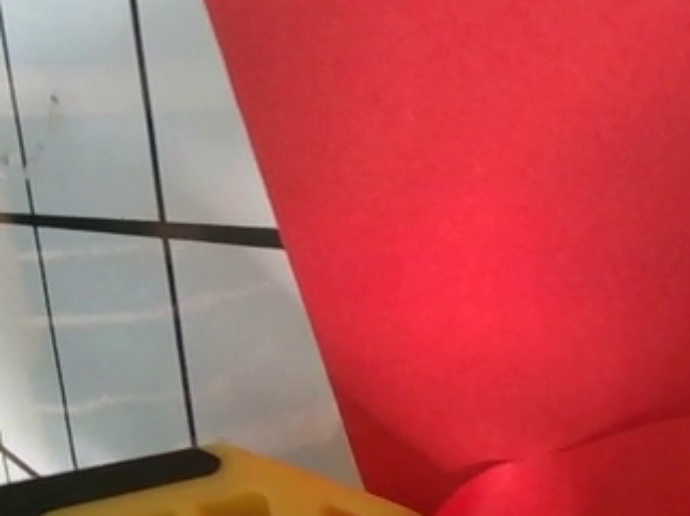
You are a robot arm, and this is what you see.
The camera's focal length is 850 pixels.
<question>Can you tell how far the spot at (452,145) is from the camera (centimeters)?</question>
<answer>11.6 centimeters.</answer>
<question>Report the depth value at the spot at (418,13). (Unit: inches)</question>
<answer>4.6 inches.</answer>
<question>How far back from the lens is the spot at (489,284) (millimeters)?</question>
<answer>115 millimeters.</answer>
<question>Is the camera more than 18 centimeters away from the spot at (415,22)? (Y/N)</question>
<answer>N.</answer>
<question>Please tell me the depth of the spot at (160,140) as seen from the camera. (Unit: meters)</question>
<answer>0.198 meters.</answer>
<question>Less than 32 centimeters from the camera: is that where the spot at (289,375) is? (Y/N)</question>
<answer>Y.</answer>
